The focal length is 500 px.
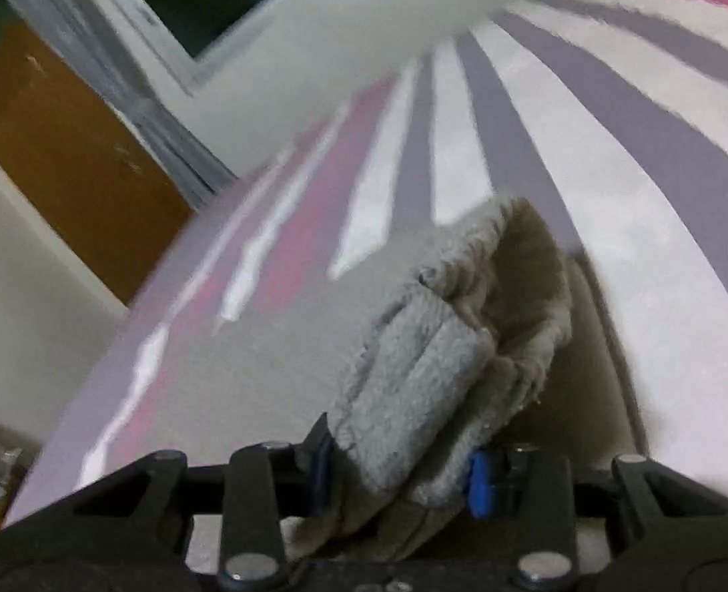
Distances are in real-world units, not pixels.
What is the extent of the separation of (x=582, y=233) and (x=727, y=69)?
208mm

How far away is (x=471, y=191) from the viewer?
375mm

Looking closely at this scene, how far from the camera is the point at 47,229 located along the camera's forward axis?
2.218m

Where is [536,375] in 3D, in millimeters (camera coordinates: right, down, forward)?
(44, 20, 119)

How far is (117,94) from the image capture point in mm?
1757

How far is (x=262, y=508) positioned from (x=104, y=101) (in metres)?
2.389

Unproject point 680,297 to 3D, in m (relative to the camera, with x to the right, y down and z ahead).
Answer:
(0.138, -0.001, 0.182)

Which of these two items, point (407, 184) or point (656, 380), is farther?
point (407, 184)

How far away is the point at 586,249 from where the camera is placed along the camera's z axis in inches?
9.59

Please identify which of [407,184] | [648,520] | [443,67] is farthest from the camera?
[443,67]

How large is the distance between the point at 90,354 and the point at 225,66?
153.8cm

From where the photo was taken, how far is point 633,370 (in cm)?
17.5

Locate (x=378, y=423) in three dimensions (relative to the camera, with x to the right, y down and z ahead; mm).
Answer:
(3, 30, 112)

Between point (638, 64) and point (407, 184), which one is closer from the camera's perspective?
point (638, 64)

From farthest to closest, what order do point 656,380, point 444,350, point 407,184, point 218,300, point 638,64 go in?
point 218,300
point 407,184
point 638,64
point 656,380
point 444,350

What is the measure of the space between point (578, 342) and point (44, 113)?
2614mm

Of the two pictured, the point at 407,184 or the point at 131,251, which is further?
the point at 131,251

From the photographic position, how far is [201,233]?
1.082 meters

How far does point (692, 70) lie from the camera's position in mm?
296

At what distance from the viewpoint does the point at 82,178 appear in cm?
211.8

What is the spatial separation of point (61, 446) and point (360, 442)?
2.499 feet

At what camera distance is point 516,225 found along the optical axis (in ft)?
0.513

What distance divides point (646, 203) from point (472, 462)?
8.07 inches
